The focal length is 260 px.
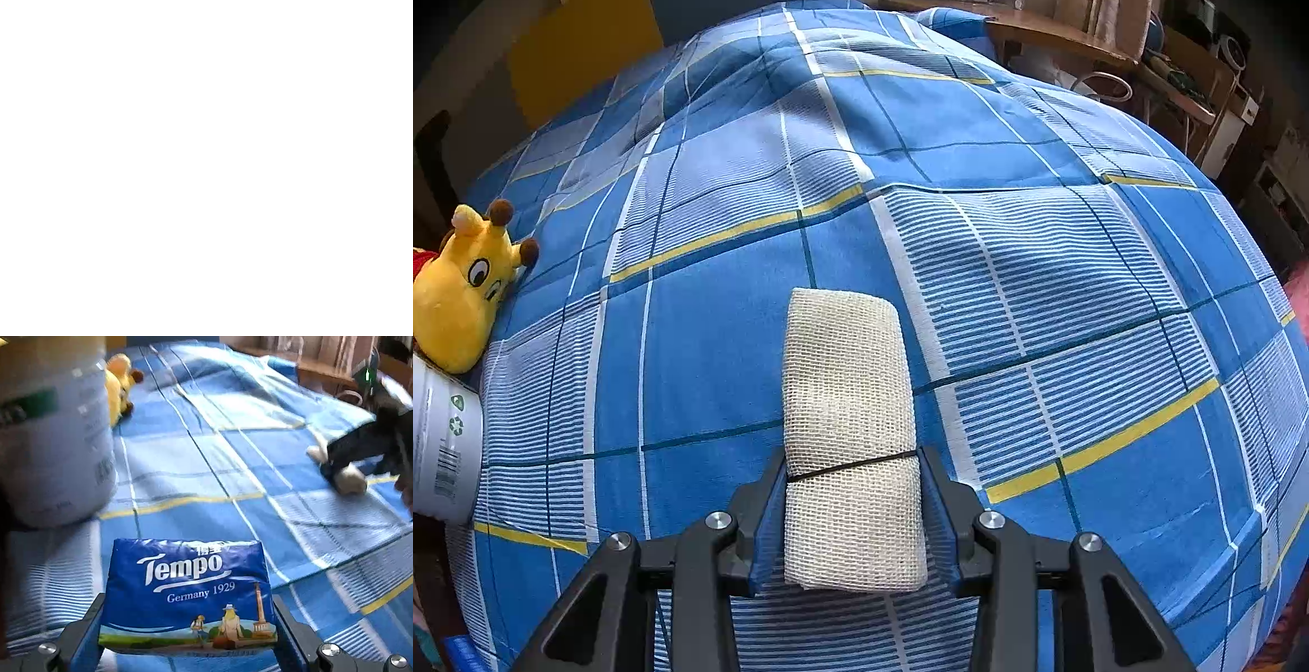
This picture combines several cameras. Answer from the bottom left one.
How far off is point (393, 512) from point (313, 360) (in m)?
1.331

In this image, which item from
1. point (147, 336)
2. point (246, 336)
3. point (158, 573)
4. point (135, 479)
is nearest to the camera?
point (158, 573)

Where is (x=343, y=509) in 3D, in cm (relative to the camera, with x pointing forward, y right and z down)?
(26.0, 15.6, 0.3)

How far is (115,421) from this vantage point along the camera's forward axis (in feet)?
0.997

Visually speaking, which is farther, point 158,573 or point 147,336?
point 147,336

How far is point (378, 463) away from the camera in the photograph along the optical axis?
267mm

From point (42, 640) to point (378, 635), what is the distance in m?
0.235

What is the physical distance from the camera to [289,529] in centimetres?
22.7

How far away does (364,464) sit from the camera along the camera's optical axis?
0.291 meters

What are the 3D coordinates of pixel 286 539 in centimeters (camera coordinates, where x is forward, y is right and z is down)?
(21.7, 7.1, 3.0)

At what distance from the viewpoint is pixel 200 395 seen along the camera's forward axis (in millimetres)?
478

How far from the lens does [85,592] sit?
15.5 centimetres

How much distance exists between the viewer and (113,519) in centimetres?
21.5

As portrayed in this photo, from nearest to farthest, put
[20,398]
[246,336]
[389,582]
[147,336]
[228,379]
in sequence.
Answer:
1. [20,398]
2. [389,582]
3. [228,379]
4. [147,336]
5. [246,336]

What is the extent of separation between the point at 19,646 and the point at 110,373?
0.991 ft

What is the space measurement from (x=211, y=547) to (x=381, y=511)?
26.8 centimetres

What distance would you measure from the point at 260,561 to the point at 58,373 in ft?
0.547

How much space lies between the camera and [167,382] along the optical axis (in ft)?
1.731

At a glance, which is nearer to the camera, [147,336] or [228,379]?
[228,379]

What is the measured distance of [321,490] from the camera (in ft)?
0.931

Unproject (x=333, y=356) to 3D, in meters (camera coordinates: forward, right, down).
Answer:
(1.266, 0.804, -0.935)

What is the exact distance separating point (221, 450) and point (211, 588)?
250 mm

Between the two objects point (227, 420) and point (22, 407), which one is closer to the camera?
point (22, 407)
